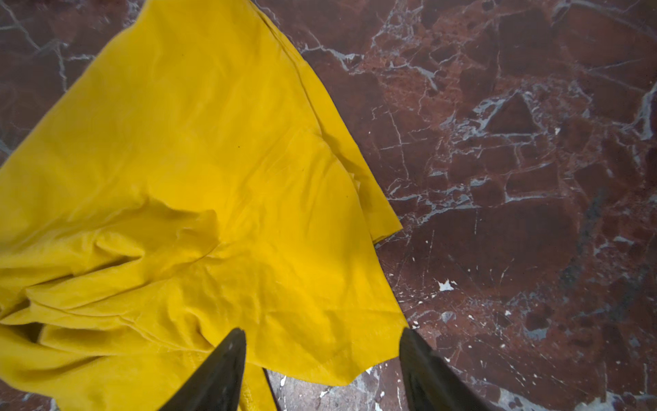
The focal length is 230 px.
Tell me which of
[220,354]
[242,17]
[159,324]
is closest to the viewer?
[220,354]

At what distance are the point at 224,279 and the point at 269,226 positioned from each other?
53mm

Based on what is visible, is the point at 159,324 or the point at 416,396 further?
the point at 159,324

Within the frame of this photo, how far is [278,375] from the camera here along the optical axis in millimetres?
204

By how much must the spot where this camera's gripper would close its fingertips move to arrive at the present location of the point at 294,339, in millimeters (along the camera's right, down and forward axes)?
(-20, 50, 93)

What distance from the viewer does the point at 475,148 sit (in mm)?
213

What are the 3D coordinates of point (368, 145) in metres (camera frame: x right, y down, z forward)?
(0.046, -0.056, 0.223)

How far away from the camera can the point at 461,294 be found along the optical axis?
197 mm

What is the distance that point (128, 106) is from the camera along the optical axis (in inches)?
8.91

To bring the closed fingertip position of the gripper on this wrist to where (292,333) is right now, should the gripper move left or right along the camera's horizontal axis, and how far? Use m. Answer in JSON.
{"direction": "left", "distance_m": 0.022}

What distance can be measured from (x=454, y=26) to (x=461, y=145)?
116mm

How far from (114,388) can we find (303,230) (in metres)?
0.180

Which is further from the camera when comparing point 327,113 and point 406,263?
point 327,113

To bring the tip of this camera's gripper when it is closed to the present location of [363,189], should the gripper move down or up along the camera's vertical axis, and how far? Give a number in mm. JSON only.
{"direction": "up", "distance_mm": 65}

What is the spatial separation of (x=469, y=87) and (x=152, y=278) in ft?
1.019

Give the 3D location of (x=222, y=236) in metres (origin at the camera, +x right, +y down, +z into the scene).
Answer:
(-0.085, 0.024, 0.203)

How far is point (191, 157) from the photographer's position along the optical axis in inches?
8.34

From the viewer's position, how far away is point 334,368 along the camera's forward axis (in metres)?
0.184

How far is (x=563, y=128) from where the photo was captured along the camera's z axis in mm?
208

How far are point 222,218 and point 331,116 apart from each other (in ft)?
0.449

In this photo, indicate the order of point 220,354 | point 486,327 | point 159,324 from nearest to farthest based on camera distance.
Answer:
point 220,354 < point 159,324 < point 486,327

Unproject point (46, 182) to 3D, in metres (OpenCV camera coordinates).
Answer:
(-0.250, -0.021, 0.211)

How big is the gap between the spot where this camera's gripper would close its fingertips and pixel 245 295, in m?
0.111

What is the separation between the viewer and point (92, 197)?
21.2 cm

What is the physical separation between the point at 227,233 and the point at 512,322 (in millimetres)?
250

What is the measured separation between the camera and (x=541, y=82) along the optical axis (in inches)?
8.47

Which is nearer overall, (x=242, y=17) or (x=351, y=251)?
(x=351, y=251)
